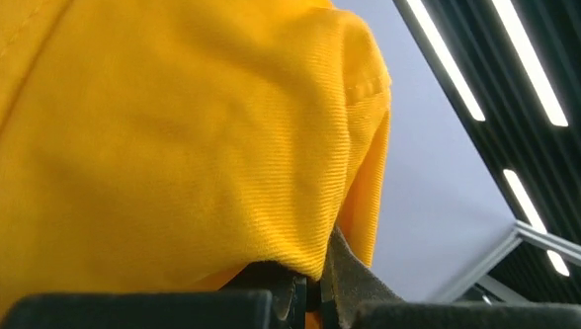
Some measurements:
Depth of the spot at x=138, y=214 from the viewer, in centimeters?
Around 9.3 cm.
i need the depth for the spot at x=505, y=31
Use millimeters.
Around 2057 mm.
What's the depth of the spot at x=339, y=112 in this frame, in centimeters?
Around 10.0 cm.
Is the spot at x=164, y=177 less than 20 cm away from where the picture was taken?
Yes.
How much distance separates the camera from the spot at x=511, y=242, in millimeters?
Around 998 mm.
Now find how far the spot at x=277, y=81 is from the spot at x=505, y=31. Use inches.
Around 91.5 in.
